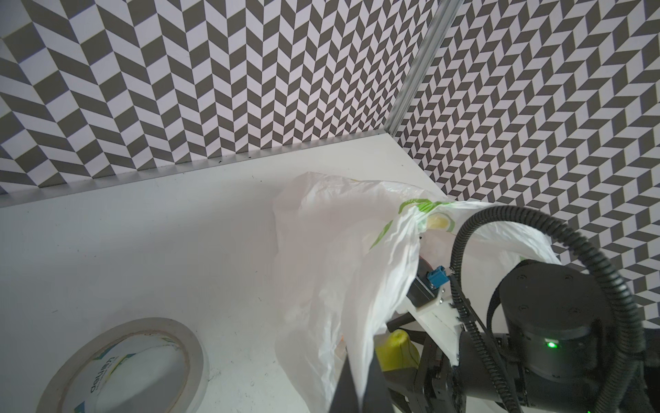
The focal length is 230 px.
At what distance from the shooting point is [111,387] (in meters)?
0.22

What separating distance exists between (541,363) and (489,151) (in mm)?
507

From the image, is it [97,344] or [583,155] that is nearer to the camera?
[97,344]

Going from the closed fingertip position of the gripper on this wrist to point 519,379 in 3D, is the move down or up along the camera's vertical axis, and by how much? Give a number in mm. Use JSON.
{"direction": "down", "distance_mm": 67}

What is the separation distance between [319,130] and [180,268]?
38.0 cm

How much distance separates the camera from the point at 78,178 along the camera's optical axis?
1.026ft

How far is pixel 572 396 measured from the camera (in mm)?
167

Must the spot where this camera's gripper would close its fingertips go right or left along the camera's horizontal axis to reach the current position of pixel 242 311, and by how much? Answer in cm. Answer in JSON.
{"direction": "left", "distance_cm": 13.9}

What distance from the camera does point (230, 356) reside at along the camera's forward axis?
266 mm

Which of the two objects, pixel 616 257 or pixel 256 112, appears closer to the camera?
pixel 256 112

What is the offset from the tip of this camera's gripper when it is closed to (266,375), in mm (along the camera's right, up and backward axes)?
(-98, -117, -175)

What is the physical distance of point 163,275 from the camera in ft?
0.94

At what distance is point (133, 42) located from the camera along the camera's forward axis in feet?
0.85

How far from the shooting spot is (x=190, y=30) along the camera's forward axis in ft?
0.92

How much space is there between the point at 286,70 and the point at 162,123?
0.673ft

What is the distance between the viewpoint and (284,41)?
0.35 m

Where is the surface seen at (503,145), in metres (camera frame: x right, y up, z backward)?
(0.353, 0.169, -0.531)

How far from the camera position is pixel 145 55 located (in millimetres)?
272

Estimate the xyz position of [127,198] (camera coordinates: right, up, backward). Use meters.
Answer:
(-0.314, 0.031, -0.322)

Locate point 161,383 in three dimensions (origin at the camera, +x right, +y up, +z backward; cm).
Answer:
(-19.5, -15.3, -23.3)

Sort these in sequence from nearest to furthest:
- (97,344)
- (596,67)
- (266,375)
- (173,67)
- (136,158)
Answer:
1. (97,344)
2. (266,375)
3. (173,67)
4. (136,158)
5. (596,67)

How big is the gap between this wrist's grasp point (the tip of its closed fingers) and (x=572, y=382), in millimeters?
182

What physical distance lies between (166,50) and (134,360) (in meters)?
0.33

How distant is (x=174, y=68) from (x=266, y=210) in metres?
0.21

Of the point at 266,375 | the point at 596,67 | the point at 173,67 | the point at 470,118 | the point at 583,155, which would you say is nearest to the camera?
the point at 266,375

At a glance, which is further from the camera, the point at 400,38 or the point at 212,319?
the point at 400,38

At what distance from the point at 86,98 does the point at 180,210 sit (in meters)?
0.15
